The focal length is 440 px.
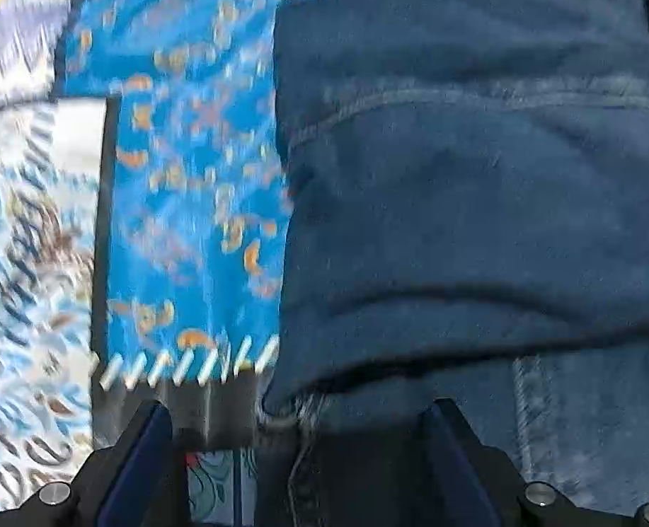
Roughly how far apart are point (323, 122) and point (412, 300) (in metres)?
0.081

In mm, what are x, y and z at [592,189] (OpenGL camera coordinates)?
(98, 29, -136)

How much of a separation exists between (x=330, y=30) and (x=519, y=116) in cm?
9.0

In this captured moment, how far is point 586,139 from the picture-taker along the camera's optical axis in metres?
0.147

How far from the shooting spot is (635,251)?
12.2cm

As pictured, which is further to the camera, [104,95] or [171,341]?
[104,95]

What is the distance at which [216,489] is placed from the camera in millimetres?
140

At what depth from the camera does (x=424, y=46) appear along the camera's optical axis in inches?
6.44

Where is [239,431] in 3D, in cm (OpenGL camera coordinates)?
(-3.1, -6.2, -14.9)

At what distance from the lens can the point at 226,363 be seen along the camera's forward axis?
16.1 cm

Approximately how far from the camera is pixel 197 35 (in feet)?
0.657

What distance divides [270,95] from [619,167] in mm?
161

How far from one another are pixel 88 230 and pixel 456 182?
5.90 inches

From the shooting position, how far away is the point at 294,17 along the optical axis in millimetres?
192

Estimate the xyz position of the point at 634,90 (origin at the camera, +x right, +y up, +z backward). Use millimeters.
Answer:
(146, 84, -154)

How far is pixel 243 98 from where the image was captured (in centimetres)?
20.1

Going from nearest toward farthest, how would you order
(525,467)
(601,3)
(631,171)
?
(525,467) < (631,171) < (601,3)

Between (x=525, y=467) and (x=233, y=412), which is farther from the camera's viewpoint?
(x=233, y=412)

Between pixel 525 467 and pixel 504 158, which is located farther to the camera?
pixel 504 158

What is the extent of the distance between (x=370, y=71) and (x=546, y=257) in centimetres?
9.7

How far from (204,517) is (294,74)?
18.5 cm

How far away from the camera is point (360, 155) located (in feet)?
0.508

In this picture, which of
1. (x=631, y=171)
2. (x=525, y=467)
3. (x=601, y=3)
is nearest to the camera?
(x=525, y=467)
